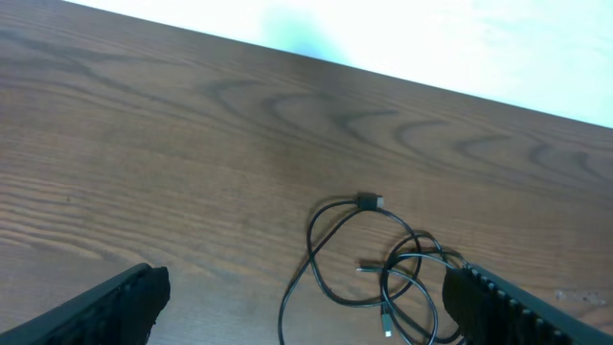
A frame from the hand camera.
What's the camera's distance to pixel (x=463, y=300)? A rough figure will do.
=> It's about 8 cm away.
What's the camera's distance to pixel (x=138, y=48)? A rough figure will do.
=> It's about 46 cm away.
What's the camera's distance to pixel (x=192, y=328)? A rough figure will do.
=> It's about 36 cm away.
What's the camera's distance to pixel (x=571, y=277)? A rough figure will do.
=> It's about 46 cm away.
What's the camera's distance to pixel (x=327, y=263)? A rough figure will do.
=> It's about 41 cm away.
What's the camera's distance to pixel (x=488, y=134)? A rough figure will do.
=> It's about 52 cm away.
